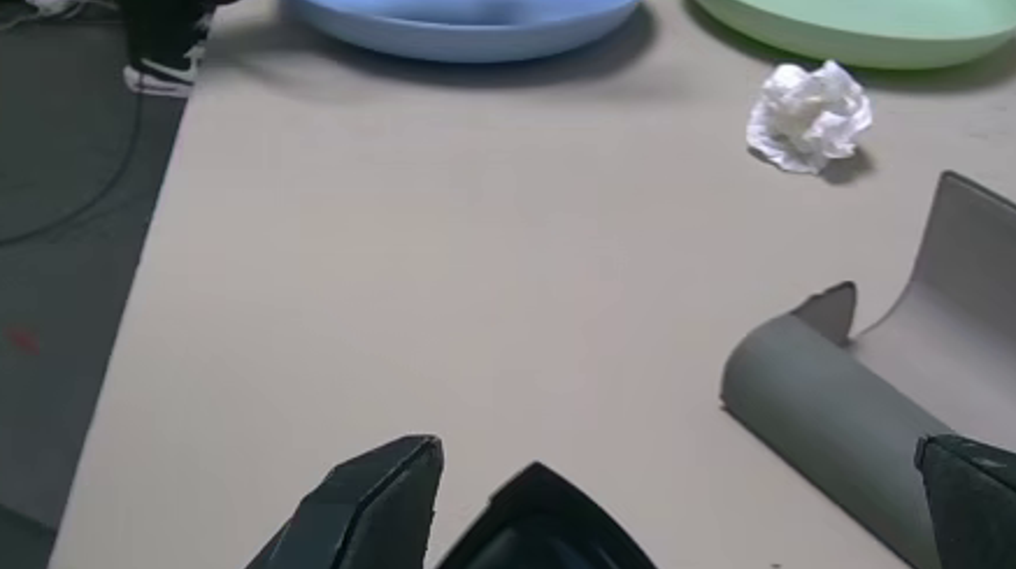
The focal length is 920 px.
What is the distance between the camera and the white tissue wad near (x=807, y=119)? 358 millimetres.
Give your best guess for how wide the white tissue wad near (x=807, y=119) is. 41 millimetres.
